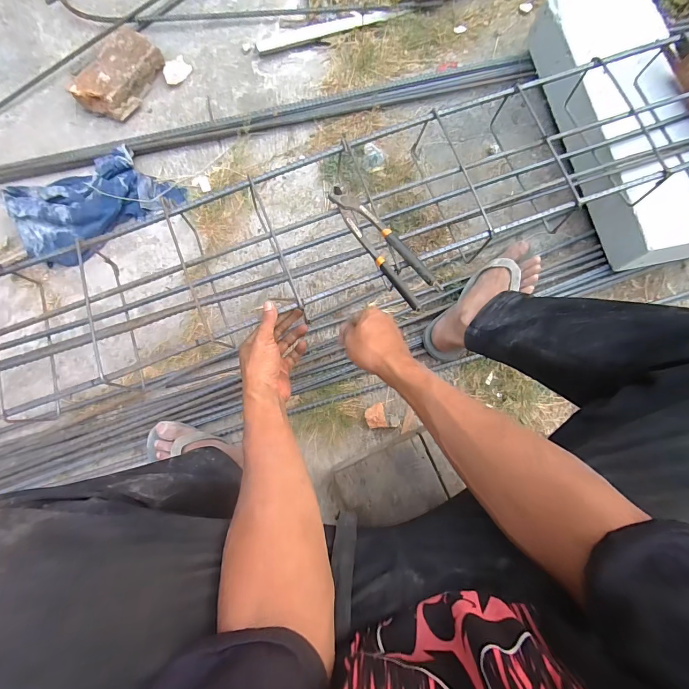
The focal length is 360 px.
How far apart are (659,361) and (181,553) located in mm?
444

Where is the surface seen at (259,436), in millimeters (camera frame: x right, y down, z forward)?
(-94, 102, 394)

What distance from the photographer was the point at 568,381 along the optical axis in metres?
0.398

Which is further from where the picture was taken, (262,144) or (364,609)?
(262,144)

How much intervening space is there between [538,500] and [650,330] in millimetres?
207

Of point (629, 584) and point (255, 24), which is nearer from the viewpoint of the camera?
point (629, 584)

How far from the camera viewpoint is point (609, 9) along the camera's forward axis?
75.2 centimetres

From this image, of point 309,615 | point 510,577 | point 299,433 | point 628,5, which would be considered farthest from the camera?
point 628,5

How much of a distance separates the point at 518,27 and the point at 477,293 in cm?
79.7

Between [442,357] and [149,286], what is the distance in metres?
0.631

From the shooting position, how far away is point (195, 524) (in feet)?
1.074

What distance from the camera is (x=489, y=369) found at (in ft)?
2.347

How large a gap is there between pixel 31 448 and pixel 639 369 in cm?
97.0

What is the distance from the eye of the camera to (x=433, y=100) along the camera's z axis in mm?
849

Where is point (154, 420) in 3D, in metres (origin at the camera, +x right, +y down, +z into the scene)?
(-0.361, 0.145, 0.676)

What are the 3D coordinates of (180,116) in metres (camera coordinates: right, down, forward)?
(-0.388, -0.538, 0.842)

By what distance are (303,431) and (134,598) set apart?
432mm

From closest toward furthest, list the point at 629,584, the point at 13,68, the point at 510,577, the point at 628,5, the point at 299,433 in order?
the point at 629,584, the point at 510,577, the point at 299,433, the point at 628,5, the point at 13,68

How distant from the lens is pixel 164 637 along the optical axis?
261 mm

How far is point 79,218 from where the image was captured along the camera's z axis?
716mm

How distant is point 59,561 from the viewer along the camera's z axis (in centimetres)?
23.8

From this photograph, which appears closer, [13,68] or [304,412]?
[304,412]

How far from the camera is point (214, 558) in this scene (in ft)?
1.038
